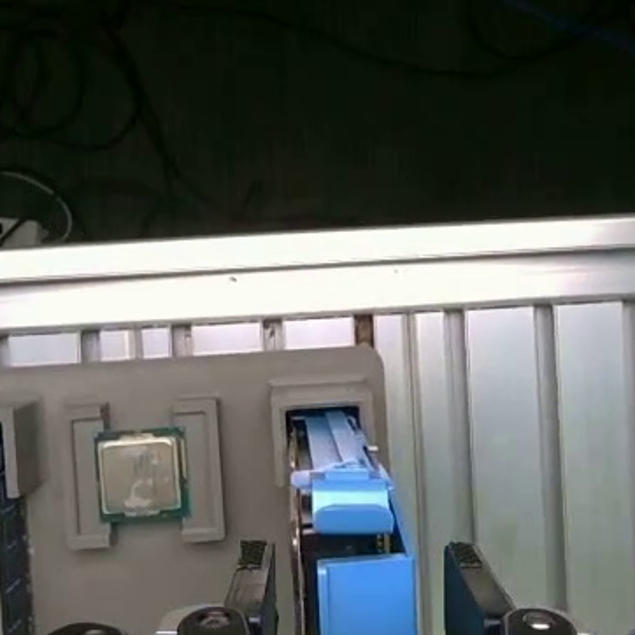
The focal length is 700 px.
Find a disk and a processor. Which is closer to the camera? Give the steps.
Disk: pixel (356, 576), depth ≈ 14.6 cm
Processor: pixel (141, 478), depth ≈ 28.4 cm
Depths: 14.6 < 28.4
Closer to the camera: disk
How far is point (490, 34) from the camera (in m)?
1.15
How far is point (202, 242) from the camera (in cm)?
30.4
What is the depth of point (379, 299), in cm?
30.7
